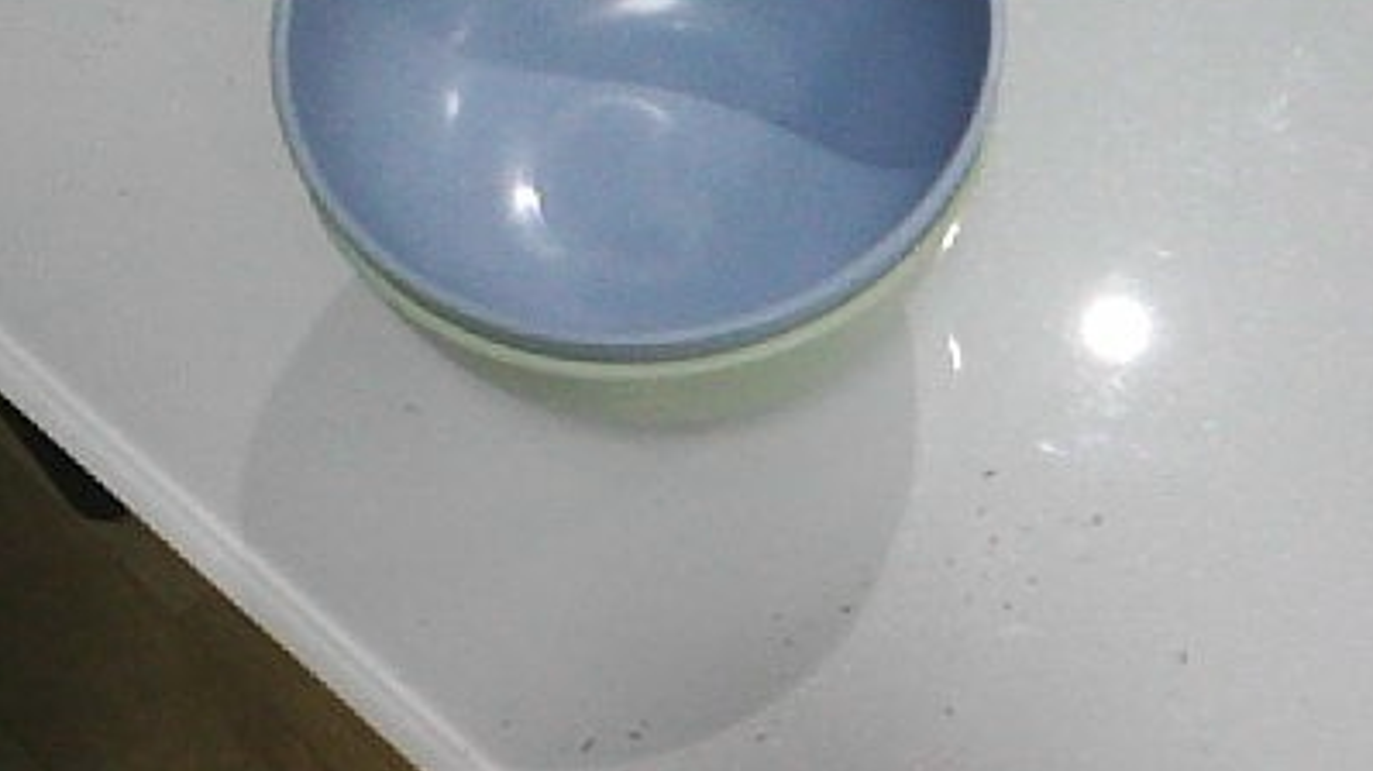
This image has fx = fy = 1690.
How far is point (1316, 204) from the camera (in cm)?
37.4
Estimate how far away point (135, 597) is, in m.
1.18
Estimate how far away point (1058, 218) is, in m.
0.38
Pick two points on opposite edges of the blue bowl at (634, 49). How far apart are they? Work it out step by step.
True size ≈ 13.0 cm
Edge pixels: (277, 53), (996, 53)
Size in the image = 996 − 277 = 719 px
